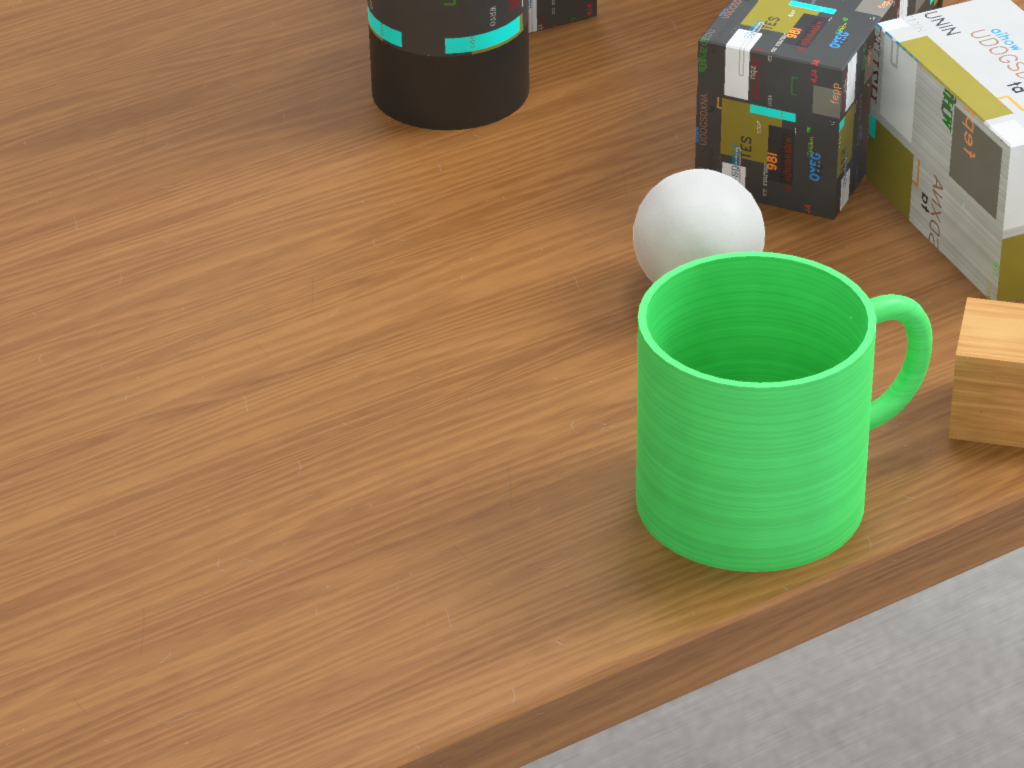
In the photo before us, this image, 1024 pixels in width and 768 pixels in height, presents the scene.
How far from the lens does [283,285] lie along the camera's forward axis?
4.483ft

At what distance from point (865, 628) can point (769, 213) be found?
83.9 centimetres

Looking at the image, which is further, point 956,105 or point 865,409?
point 956,105

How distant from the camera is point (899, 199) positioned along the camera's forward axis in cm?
140.3

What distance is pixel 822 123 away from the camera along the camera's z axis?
4.512 ft

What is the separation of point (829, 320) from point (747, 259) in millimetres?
40

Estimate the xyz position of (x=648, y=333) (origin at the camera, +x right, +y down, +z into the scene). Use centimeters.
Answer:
(5.2, -1.9, 118.0)

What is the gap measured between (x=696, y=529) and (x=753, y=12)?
0.987 ft

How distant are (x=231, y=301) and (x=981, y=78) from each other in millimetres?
338

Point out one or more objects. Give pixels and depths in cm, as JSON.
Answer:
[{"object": "ball", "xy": [695, 221], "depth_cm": 131.4}, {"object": "box", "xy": [791, 97], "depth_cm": 137.5}]

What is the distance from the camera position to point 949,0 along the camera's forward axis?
1.564m

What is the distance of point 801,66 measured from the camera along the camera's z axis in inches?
53.69

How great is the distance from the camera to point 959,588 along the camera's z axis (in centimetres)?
223.2

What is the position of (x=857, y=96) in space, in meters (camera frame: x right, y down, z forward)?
(0.154, -0.128, 1.388)

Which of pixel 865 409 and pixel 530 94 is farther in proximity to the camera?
pixel 530 94

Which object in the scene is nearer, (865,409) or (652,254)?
(865,409)

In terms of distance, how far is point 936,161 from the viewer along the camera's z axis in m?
1.361

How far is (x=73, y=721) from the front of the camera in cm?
113.9
